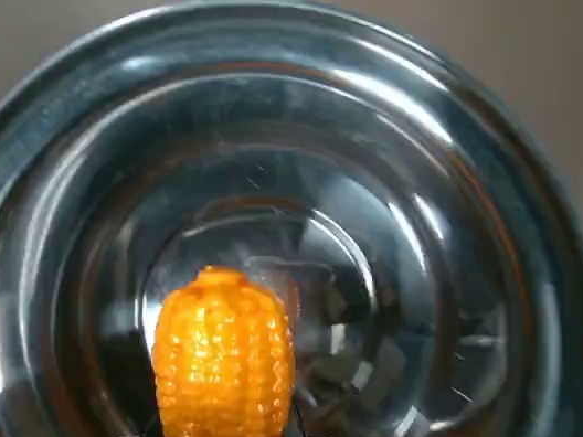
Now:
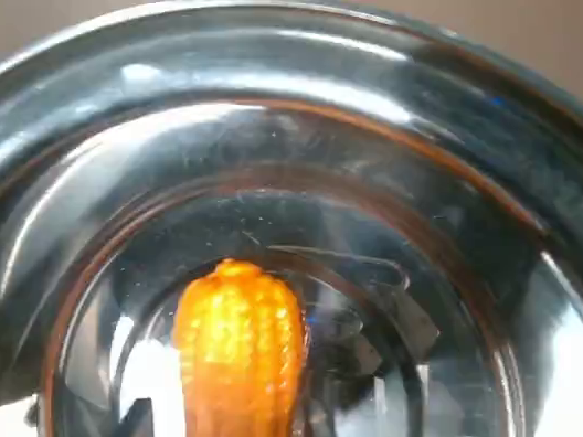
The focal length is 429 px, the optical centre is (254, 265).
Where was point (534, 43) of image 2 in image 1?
[479, 33]
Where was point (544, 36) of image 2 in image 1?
[487, 28]
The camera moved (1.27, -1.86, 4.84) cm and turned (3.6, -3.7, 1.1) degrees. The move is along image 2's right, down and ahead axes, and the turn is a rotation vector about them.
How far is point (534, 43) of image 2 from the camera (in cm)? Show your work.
Same point in image 1: (479, 33)
Lens distortion: small
Corrected for the turn = (479, 33) rotated by (-3.6, 3.7, -1.1) degrees = (503, 55)
Disparity in x = 503 − 534 = -31 px
Pixels from centre = 503 − 254 = 249 px
Depth = (focal length × move right − pixels from centre × move ahead) / disparity = (429 × 1.27 − 249 × 4.84) / (-31) = (544.83 − 1205.16) / (-31) = -660.33 / (-31) = 21.3 cm
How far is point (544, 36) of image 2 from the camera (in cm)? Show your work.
Same point in image 1: (487, 28)
Lens distortion: small
Corrected for the turn = (487, 28) rotated by (-3.6, 3.7, -1.1) degrees = (511, 49)
Disparity in x = 511 − 544 = -33 px
Pixels from centre = 511 − 254 = 257 px
Depth = (focal length × move right − pixels from centre × move ahead) / disparity = (429 × 1.27 − 257 × 4.84) / (-33) = (544.83 − 1243.88) / (-33) = -699.05 / (-33) = 21.2 cm
